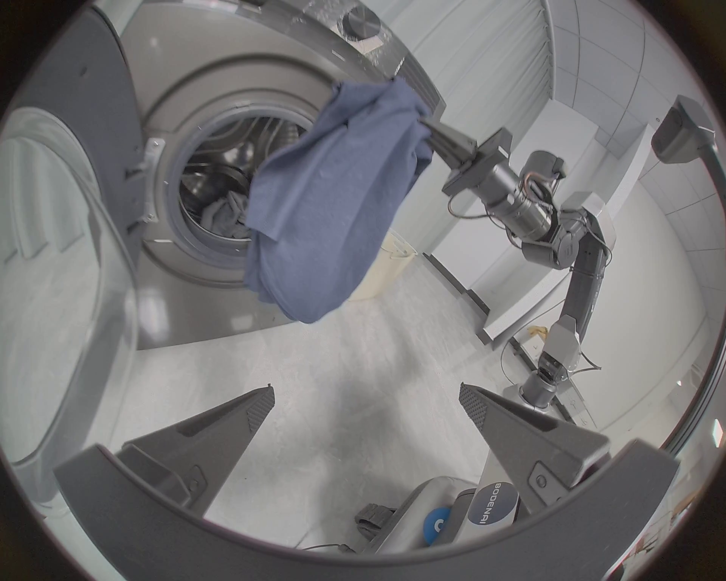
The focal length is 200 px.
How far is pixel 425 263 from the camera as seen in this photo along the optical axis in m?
2.434

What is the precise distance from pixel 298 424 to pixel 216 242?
0.513 metres

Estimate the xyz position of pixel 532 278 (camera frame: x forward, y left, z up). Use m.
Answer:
(1.482, -1.590, 0.110)

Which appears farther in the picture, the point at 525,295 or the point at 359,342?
the point at 525,295

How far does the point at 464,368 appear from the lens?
3.837 feet

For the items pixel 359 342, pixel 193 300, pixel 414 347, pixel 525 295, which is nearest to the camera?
pixel 193 300

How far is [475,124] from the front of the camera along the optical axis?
42.04 inches

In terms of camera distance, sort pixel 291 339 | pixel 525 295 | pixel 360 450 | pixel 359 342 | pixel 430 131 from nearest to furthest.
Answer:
pixel 430 131
pixel 360 450
pixel 291 339
pixel 359 342
pixel 525 295

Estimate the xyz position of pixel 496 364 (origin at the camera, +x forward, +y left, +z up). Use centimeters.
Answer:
(150.8, -121.2, -67.7)

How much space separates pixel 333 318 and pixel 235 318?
1.466ft

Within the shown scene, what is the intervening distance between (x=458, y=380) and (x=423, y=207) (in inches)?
56.35

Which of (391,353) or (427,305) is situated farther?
(427,305)

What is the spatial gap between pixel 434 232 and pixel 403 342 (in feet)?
5.490

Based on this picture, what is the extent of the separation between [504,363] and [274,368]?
6.798ft

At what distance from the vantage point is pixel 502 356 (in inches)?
68.36

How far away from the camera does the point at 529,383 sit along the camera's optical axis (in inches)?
14.45

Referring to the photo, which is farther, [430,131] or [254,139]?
[254,139]

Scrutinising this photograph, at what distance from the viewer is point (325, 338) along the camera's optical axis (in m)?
0.763

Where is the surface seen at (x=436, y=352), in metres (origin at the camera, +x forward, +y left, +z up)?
(1.113, -0.440, -0.376)

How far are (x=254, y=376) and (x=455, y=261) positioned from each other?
2489 millimetres

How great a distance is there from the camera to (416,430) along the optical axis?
651mm

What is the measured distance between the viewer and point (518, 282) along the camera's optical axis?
1.850 m

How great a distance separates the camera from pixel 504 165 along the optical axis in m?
0.160
